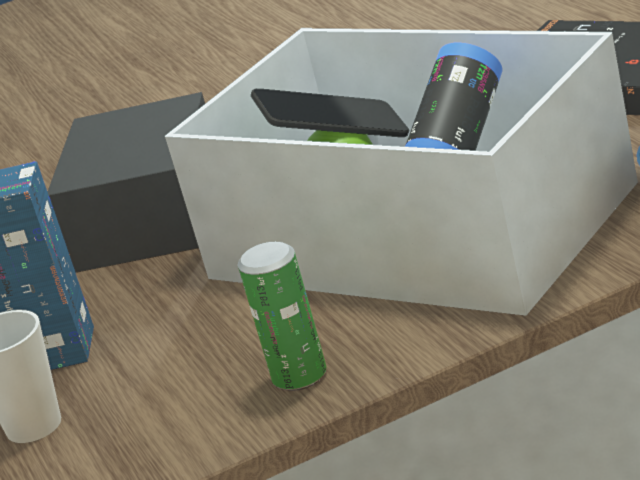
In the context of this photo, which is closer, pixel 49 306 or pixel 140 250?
pixel 49 306

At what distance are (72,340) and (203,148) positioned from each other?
232mm

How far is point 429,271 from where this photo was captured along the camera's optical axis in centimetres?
170.1

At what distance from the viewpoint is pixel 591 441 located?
2.839 m

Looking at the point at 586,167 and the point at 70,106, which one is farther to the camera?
the point at 70,106

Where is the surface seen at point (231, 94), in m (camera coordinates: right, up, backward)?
(-0.094, 0.154, -1.877)

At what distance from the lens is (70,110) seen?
240.5cm

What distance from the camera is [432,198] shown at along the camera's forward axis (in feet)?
5.416

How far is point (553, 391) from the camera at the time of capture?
2988 millimetres

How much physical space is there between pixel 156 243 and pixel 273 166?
25.6 centimetres

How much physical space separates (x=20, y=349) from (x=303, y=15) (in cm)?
101.6

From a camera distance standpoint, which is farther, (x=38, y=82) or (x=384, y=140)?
(x=38, y=82)

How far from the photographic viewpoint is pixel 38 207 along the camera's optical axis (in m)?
1.720

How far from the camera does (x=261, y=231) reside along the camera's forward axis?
1.798 meters

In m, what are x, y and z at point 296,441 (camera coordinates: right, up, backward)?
(-0.021, -0.179, -1.577)

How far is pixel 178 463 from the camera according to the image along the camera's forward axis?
5.191 ft

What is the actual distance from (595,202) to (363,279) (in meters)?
0.243
